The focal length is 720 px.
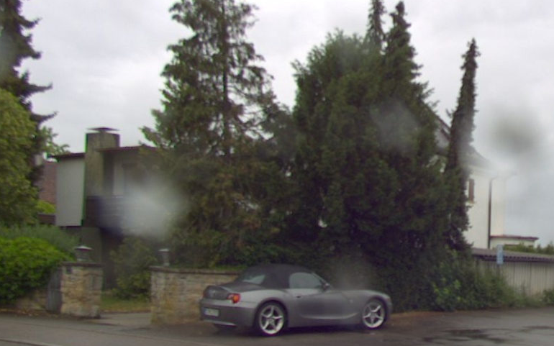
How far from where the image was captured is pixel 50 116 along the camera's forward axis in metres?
31.7

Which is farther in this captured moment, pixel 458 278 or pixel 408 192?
pixel 458 278

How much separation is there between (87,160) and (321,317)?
19.6 meters

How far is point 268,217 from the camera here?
15983 millimetres

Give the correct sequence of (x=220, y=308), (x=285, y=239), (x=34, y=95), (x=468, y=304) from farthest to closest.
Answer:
(x=34, y=95)
(x=468, y=304)
(x=285, y=239)
(x=220, y=308)

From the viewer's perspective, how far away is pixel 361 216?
55.6ft

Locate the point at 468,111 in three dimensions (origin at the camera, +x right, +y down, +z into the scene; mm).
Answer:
(5218, -1682, 19408)

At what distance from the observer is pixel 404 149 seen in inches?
601

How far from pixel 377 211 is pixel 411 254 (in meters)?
2.55

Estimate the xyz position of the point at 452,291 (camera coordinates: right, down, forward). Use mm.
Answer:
(4596, 2994, 18289)

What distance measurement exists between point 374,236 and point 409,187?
1.44 meters

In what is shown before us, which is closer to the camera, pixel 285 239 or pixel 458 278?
pixel 285 239

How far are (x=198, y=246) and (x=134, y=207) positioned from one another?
32.8 feet

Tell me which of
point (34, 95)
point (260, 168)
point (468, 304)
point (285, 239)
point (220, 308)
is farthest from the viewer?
point (34, 95)

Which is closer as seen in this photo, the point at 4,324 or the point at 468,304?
the point at 4,324

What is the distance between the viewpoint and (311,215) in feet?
52.9

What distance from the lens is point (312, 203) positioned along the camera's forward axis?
16.6m

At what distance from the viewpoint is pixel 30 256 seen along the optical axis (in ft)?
66.0

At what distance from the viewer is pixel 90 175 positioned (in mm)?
30962

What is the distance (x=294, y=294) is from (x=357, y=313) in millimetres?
1463

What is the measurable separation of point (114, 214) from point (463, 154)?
1473 cm

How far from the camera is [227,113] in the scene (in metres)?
16.9

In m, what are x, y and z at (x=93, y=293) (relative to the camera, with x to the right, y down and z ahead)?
(-4.43, 2.94, 18.83)
